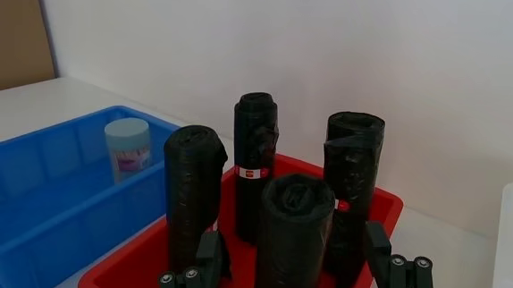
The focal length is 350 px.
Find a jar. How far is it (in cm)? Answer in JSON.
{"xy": [127, 150], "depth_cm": 41.0}
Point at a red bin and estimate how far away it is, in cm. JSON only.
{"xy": [125, 274], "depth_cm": 26.7}
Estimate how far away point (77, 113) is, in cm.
61.8
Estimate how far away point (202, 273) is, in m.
0.143
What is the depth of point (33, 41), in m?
0.718
